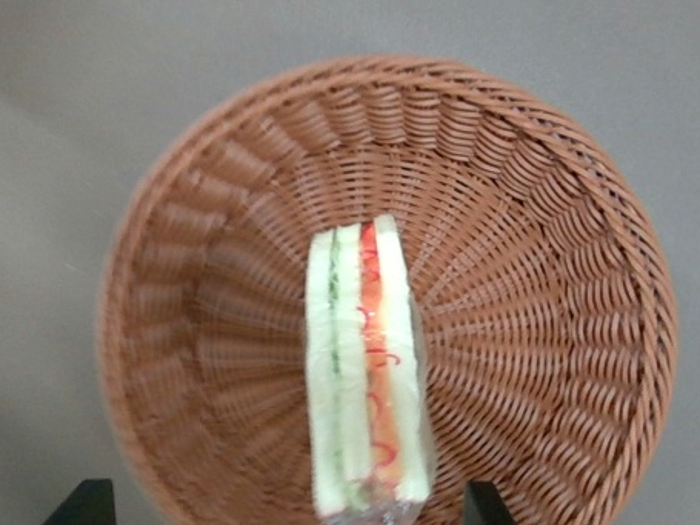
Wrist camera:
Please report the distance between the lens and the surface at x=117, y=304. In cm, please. I'd estimate 31.4 cm.
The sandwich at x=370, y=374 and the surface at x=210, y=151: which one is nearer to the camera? I'd say the sandwich at x=370, y=374.
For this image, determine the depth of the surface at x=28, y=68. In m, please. It's about 0.364 m away.
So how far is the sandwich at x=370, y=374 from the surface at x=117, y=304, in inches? Close to 5.8 in.
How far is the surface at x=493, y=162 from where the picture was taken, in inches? Estimated at 12.7 in.
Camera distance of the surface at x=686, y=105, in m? Its depth is about 0.334 m.
